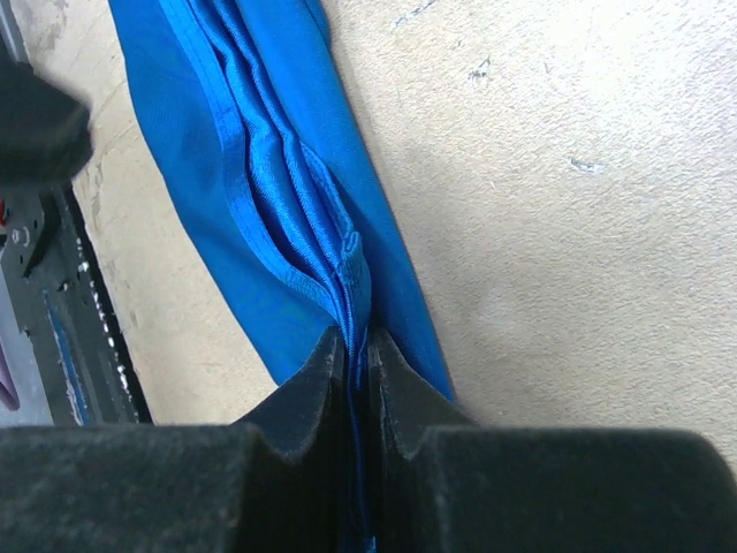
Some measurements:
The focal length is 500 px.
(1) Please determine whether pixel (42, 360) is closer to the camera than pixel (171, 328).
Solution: No.
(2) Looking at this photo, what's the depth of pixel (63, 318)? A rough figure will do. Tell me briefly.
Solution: 32 centimetres, roughly.
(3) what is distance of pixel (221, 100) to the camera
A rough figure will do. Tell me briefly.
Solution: Approximately 17 centimetres.
